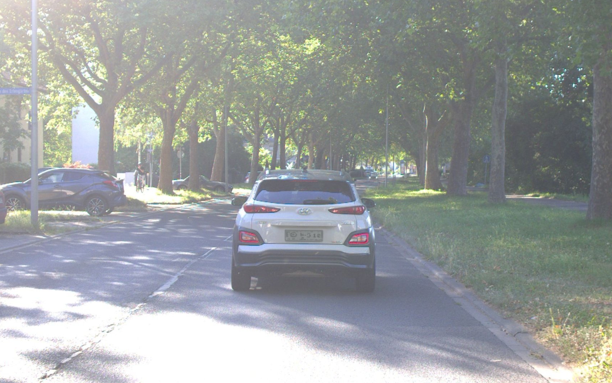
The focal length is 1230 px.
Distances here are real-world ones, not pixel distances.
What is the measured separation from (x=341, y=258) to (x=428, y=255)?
325 inches

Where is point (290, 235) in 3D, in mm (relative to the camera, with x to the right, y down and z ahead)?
(-180, 507, 14281)

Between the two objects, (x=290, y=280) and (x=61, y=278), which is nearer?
(x=290, y=280)

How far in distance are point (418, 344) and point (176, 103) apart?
5144cm

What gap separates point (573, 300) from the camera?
44.2 feet

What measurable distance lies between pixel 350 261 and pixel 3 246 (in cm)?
1097

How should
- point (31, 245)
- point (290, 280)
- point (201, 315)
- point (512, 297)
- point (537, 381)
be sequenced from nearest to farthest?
point (537, 381) < point (201, 315) < point (512, 297) < point (290, 280) < point (31, 245)

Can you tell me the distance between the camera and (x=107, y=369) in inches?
372

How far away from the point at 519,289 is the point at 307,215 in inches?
107

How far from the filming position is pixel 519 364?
10.1 m

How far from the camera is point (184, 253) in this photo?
75.1 feet

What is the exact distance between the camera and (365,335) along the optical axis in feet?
38.3

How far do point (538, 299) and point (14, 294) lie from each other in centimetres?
632

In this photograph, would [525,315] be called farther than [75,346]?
Yes

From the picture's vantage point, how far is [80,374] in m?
9.41

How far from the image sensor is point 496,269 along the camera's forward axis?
57.8 feet

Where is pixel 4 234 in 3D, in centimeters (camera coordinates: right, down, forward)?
(-672, 96, 2743)

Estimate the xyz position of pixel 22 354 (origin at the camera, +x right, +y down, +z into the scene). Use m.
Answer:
(-2.38, 1.36, 10.35)

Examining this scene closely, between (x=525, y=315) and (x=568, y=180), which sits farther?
(x=568, y=180)

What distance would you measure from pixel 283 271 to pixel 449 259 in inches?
258

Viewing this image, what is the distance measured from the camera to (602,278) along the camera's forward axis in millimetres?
15538

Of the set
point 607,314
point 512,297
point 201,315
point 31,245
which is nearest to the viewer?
point 607,314

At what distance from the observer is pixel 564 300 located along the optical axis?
1349 cm
